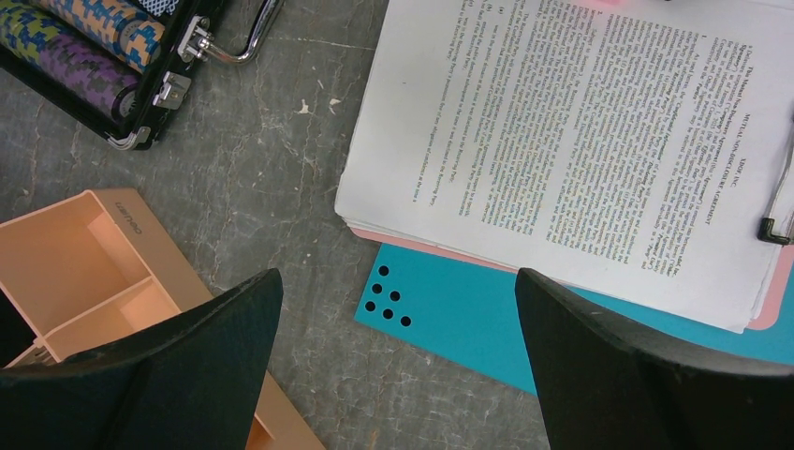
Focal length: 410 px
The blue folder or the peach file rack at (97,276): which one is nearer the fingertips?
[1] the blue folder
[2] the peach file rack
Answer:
1
